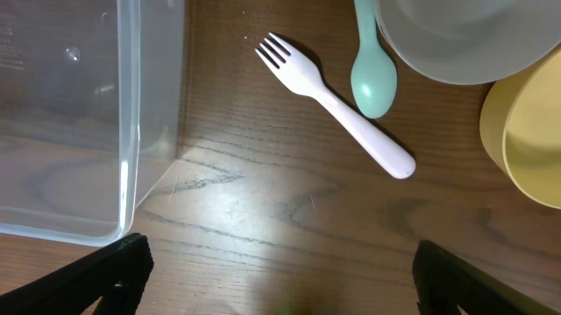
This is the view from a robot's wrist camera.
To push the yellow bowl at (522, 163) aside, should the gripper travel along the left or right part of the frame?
right
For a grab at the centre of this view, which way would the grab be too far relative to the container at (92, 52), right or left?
right
